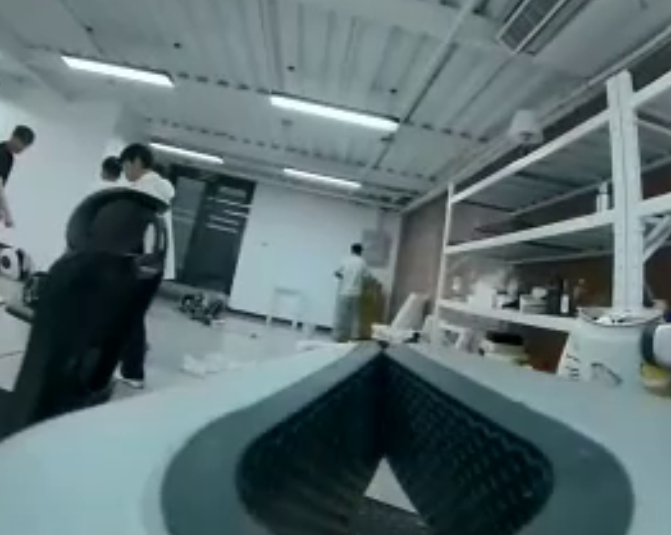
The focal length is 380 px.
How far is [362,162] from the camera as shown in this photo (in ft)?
17.017

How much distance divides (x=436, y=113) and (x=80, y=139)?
4.429 meters

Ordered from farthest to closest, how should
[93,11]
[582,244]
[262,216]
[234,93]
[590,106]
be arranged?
[262,216]
[234,93]
[93,11]
[590,106]
[582,244]

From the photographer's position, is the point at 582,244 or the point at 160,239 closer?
the point at 160,239

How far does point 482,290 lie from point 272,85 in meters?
2.896

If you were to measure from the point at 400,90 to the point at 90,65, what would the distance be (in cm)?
295.1

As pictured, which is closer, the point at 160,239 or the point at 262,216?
the point at 160,239

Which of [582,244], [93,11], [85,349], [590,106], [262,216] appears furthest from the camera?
[262,216]

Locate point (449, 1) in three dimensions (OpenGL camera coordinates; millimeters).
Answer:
(715, 1659, -1980)

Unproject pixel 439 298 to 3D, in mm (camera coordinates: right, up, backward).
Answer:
(798, -256, -3006)

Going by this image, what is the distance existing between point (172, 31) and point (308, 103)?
4.789ft

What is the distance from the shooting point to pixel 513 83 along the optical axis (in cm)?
273.5

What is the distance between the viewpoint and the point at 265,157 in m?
5.085

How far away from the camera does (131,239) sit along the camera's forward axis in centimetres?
83.4

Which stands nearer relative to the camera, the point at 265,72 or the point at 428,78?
the point at 428,78

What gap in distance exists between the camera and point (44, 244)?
4.526 metres

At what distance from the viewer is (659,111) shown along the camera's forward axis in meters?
1.107

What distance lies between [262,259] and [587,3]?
16.195 ft

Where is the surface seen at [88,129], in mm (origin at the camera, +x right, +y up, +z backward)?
(-3237, 1604, -4382)

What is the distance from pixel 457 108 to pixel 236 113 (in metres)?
2.706

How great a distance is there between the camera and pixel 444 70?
9.164 feet

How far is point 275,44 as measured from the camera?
2905 mm

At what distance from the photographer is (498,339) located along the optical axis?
2.695 meters
